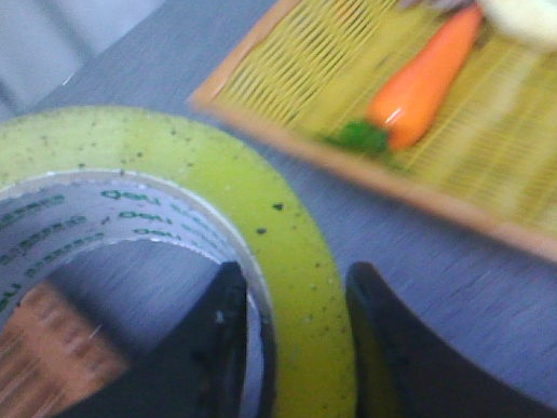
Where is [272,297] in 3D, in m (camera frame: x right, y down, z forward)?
(-0.001, 0.016, 0.097)

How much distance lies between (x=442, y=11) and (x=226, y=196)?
358 mm

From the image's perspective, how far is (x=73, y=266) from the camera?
0.38 m

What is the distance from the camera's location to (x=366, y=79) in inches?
15.74

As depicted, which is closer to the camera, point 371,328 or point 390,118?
point 371,328

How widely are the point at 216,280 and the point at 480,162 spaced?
0.911ft

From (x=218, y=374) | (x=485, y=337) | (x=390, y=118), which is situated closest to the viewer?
(x=218, y=374)

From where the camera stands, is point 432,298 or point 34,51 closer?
point 432,298

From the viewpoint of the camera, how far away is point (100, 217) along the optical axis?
127mm

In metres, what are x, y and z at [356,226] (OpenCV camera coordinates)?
(0.050, 0.011, 0.341)

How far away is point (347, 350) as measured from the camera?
7.8cm

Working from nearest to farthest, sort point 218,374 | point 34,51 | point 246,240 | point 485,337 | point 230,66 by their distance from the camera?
1. point 218,374
2. point 246,240
3. point 485,337
4. point 230,66
5. point 34,51

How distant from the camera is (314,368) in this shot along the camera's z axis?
94 mm

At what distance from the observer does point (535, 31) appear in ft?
1.20

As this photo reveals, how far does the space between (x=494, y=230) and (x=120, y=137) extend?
0.637ft

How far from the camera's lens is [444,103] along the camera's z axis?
1.213ft

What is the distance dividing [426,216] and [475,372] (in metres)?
0.27

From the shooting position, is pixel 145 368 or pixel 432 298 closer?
pixel 145 368

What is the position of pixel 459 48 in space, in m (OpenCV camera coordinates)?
(0.125, -0.112, 0.361)

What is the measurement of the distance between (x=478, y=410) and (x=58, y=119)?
3.74 inches

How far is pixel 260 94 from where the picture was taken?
373mm

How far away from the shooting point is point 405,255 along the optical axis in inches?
12.71
